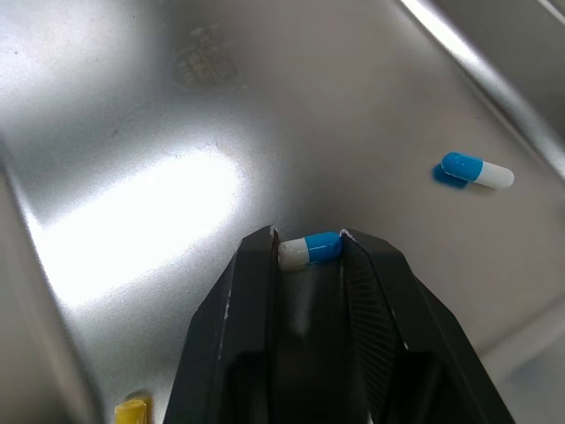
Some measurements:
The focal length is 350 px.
- estimated 3D distance, the surface at (168, 285) to the surface at (158, 168): 1.4 inches
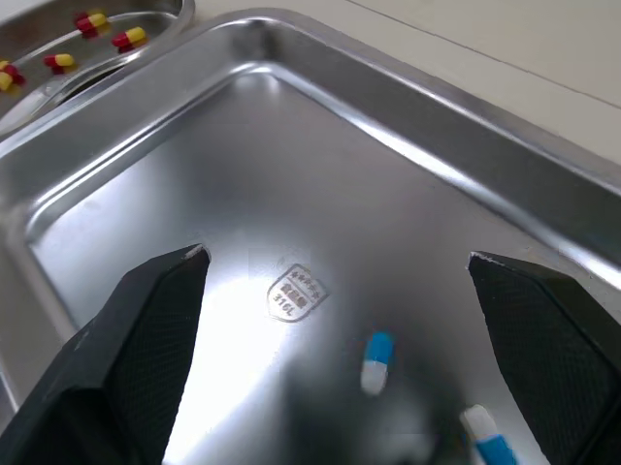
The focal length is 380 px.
- estimated 3D distance, the surface at (238, 225) to the surface at (521, 379): 5.1 inches
